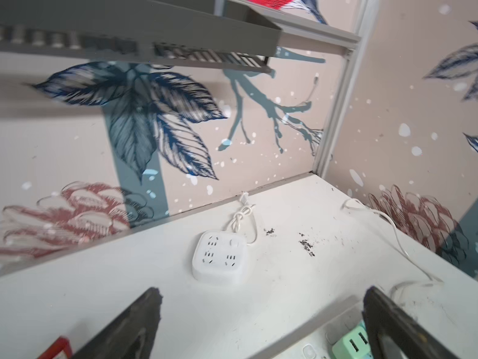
If the robot must leave behind whichever item appears nearer the bottom of the photo, which of the green plug or the white power strip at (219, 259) does it take? -> The white power strip.
Relative to the green plug, is steering to the left a move toward or away from it? -> Away from.
If a portrait-mode effect kept the foreground crisp and blurred the background, which of the white power strip or the green plug would end up sharper? -> The green plug.
If you widened the canvas to add room next to the white power strip on the side away from the green plug, which edge would you extend, right or left? -> Left.
Relative to the green plug, does the white power strip belong to the background or the foreground of the shot? -> The background.
